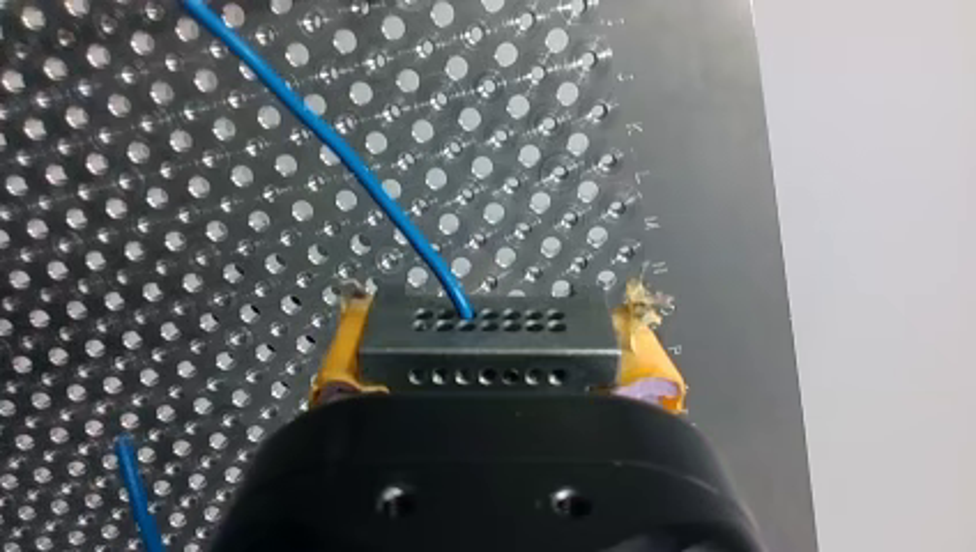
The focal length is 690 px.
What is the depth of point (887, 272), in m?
0.297
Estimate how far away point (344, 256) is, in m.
0.303
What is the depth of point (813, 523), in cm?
33.3
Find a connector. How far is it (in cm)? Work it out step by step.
Location: (479, 357)
Opposite edges: (362, 340), (615, 340)
Apparent size = 615 − 362 = 253 px
Physical size ≈ 4.2 cm
Depth = focal length × physical size ÷ apparent size = 690 × 4.2 ÷ 253 = 11.5 cm
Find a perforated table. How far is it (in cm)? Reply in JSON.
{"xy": [139, 231], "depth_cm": 30.7}
